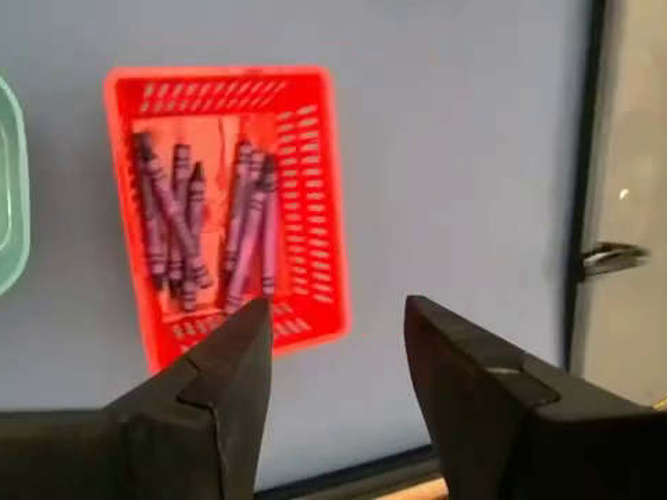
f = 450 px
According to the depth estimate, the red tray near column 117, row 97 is 7.6 in from the camera.
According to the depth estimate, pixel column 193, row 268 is 10.5 in from the camera.
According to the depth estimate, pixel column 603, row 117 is 16.5 in from the camera.
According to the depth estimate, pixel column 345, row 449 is 13.7 in from the camera.
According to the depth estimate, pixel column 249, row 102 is 10.3 in from the camera.
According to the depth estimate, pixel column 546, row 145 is 16.3 in from the camera.
